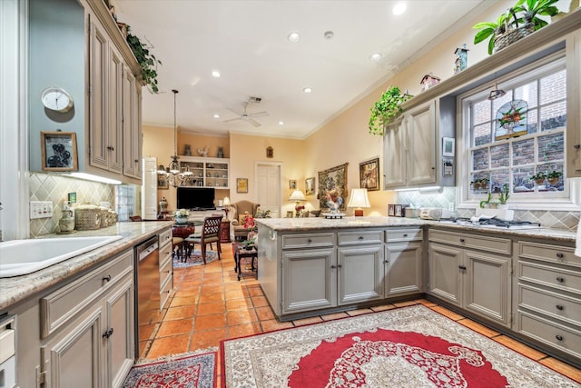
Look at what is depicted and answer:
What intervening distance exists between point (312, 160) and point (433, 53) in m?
4.28

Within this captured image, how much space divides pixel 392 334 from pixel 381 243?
87 centimetres

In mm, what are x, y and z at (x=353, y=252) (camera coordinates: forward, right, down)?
(2465, 657, 605)

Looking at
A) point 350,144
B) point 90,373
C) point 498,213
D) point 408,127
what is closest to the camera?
point 90,373

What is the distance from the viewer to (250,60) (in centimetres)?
371

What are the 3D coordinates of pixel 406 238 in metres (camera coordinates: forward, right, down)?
(2.68, 1.31, 0.50)

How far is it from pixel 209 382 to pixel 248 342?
1.49 ft

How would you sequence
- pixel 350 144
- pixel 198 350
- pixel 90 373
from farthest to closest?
pixel 350 144 > pixel 198 350 > pixel 90 373

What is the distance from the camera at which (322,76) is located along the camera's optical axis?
4.17 metres

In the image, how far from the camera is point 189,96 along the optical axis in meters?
4.97

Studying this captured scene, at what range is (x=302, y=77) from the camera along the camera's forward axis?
4227mm

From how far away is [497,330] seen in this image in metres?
2.08

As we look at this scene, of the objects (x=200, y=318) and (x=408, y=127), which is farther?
(x=408, y=127)

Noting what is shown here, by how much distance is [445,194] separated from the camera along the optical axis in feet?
10.2

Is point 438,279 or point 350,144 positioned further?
point 350,144

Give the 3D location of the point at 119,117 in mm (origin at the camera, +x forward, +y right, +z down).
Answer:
(2107, -1523, -679)

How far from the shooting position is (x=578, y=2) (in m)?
1.81

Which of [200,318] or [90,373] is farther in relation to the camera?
[200,318]

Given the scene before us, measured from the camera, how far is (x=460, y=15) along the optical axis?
2793mm

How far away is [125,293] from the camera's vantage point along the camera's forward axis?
1.47m

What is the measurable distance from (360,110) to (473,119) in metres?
2.23

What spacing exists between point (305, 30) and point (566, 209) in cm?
326

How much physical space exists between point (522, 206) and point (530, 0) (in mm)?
1795
